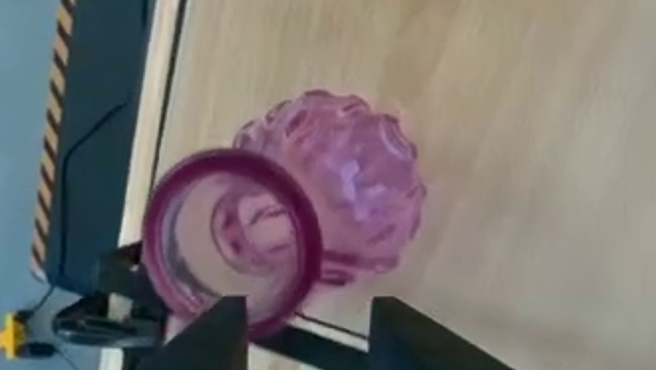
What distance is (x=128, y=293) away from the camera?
220mm

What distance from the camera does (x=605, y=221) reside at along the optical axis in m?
0.209

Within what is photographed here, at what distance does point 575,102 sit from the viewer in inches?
8.18

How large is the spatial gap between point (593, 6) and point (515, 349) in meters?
0.110

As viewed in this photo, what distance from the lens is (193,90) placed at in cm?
23.7

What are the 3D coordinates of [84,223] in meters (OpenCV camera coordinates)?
(-0.535, 0.085, 1.362)

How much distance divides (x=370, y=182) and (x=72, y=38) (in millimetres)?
1306

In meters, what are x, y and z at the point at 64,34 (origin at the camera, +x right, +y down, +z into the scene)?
(-0.561, -0.320, 1.329)

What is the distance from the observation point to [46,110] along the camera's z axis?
1375mm

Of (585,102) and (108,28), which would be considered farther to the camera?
(108,28)

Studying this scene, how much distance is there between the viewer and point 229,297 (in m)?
0.102

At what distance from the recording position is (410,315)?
0.099 meters

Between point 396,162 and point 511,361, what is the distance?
9.1cm

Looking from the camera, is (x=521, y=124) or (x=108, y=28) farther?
(x=108, y=28)

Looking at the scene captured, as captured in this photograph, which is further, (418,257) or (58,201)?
(58,201)

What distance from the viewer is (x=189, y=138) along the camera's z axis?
0.786 ft
